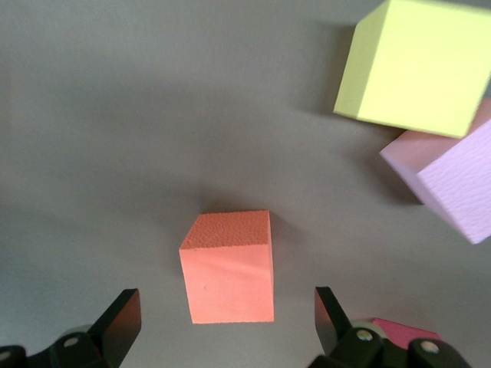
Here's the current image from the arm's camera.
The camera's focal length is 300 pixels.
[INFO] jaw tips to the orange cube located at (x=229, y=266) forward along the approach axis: 3cm
